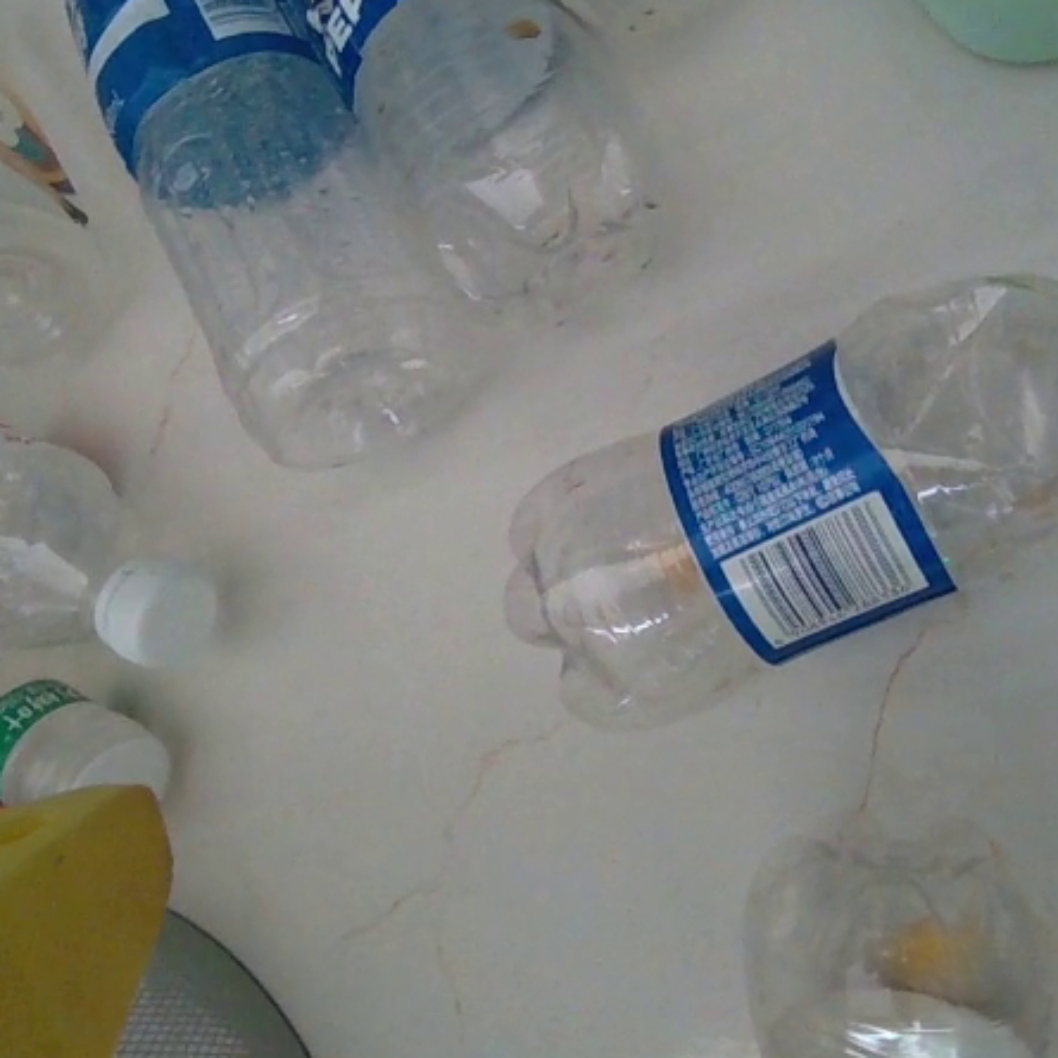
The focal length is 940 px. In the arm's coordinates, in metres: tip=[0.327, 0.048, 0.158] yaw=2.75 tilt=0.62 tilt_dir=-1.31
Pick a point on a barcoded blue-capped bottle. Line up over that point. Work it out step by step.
Barcoded blue-capped bottle: pixel (811, 529)
Going straight down, the gripper lands at: (861, 648)
Error right in the picture ≈ -0.001 m
Error up in the picture ≈ 0.030 m
Picture right, in the arm's axes = (cos(yaw), sin(yaw)) = (cos(2.75), sin(2.75)) = (-0.924, 0.382)
Picture up, in the arm's axes = (-sin(yaw), cos(yaw)) = (-0.382, -0.924)
Move = error right × picture right + error up × picture up = -0.001 × (-0.924, 0.382) + 0.030 × (-0.382, -0.924) = (-0.011, -0.028) m
Goal = tip + move = (0.327, 0.048) + (-0.011, -0.028) = (0.316, 0.020) m
Length of the move = √((-0.011)² + (-0.028)²) = 0.030 m
Lined up before moving (within 0.02 m)? 0.030 ≥ 0.02, so no
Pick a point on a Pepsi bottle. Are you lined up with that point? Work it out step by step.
Pepsi bottle: pixel (490, 131)
Going straight down, the gripper lands at: (861, 648)
Error right in the picture ≈ -0.072 m
Error up in the picture ≈ 0.116 m
Picture right, in the arm's axes = (cos(yaw), sin(yaw)) = (cos(2.75), sin(2.75)) = (-0.924, 0.382)
Picture up, in the arm's axes = (-sin(yaw), cos(yaw)) = (-0.382, -0.924)
Move = error right × picture right + error up × picture up = -0.072 × (-0.924, 0.382) + 0.116 × (-0.382, -0.924) = (0.022, -0.135) m
Goal = tip + move = (0.327, 0.048) + (0.022, -0.135) = (0.349, -0.087) m
Length of the move = √(0.022² + (-0.135)²) = 0.137 m
Lined up (within 0.02 m)? 0.137 ≥ 0.02, so no
